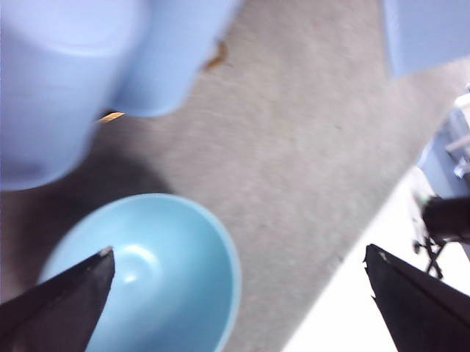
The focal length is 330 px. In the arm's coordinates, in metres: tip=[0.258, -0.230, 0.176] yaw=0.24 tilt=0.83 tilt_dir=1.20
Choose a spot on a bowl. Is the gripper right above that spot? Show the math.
Bowl: pixel (165, 281)
Where the gripper would land: (134, 267)
Offset right in the picture ≈ 0.023 m
Offset up in the picture ≈ -0.010 m
Picture right, in the arm's axes = (cos(yaw), sin(yaw)) = (cos(0.24), sin(0.24)) = (0.971, 0.238)
Picture up, in the arm's axes = (-sin(yaw), cos(yaw)) = (-0.238, 0.971)
Move = offset right × picture right + offset up × picture up = 0.023 × (0.971, 0.238) + (-0.010) × (-0.238, 0.971) = (0.025, -0.004) m
Goal = tip + move = (0.258, -0.230) + (0.025, -0.004) = (0.283, -0.234) m
Length of the move = √(0.025² + (-0.004)²) = 0.025 m
Lined up (within 0.02 m)? 0.025 ≥ 0.02, so no
